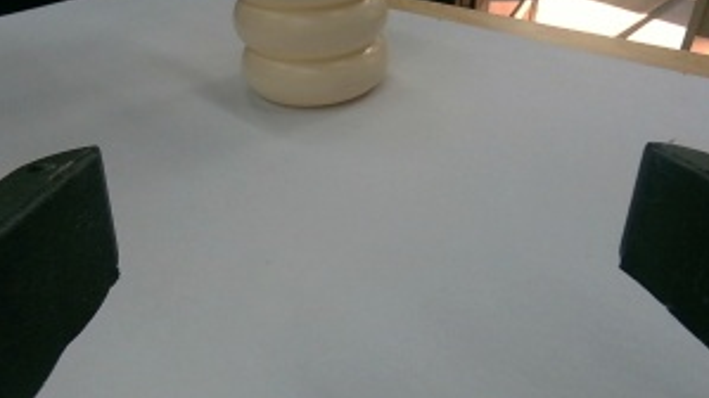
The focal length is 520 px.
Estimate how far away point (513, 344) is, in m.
0.180
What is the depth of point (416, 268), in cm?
21.3
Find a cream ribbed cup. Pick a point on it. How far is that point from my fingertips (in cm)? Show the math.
Where the fingertips would meet: pixel (371, 202), depth ≈ 11.2 cm
Cream ribbed cup: pixel (311, 8), depth ≈ 30.1 cm
Ahead = object depth - fingertip depth = 30.1 - 11.2 = 18.9 cm
Right of the fingertips ≈ -2.0 cm
Down from the fingertips ≈ -10.3 cm
Straight-line distance = √(ahead² + right² + down²) = √(18.9² + (-2.0)² + (-10.3)²) = 21.6 cm
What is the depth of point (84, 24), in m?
0.528
